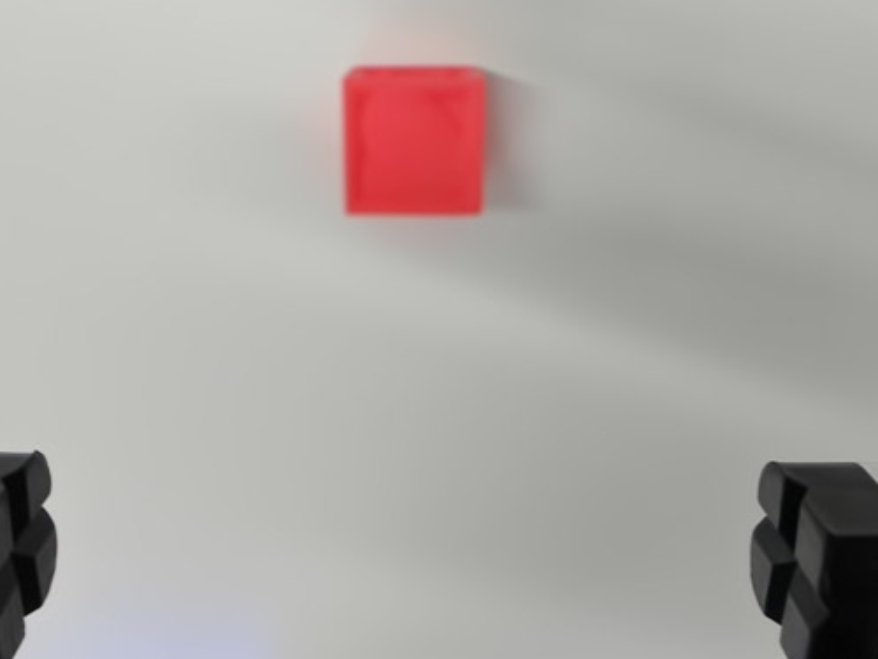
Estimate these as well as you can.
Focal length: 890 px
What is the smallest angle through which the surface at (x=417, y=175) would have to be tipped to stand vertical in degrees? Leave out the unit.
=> 86
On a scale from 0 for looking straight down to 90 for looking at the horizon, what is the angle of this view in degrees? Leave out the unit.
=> 22
